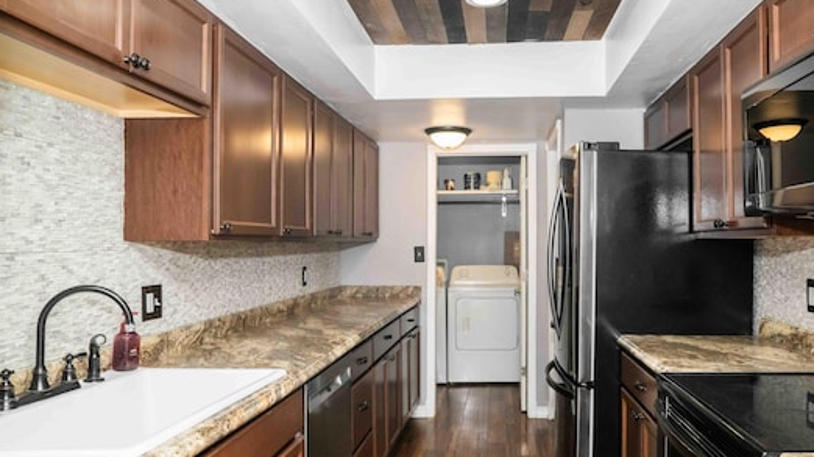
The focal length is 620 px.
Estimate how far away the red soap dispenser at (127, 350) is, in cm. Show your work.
Opposite edges: (126, 322), (124, 371)
Actual size ≈ 14.5 cm
Apparent size = √((126 - 124)² + (371 - 322)²) = 49 px
Depth = focal length · actual size / apparent size = 620 · 14.5 / 49 = 183.5 cm
